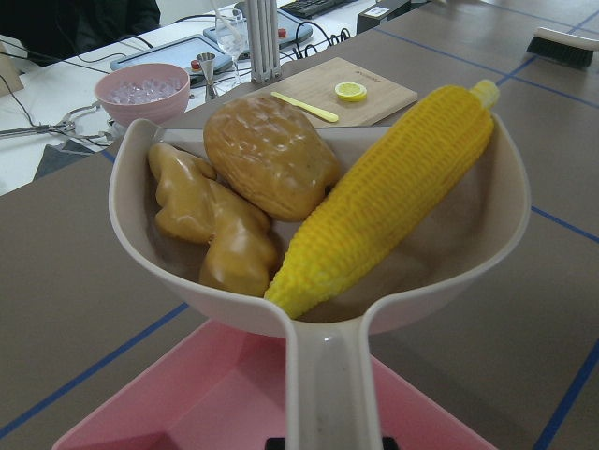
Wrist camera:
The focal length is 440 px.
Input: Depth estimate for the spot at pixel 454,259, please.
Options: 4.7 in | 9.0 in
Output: 9.0 in
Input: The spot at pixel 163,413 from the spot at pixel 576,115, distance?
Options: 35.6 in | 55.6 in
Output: 35.6 in
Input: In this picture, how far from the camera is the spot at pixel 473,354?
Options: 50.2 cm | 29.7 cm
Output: 50.2 cm
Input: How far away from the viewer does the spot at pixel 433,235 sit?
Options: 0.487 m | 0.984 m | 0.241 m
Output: 0.241 m
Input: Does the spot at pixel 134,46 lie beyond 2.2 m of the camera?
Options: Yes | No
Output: No
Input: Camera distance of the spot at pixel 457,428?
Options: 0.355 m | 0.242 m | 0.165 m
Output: 0.355 m
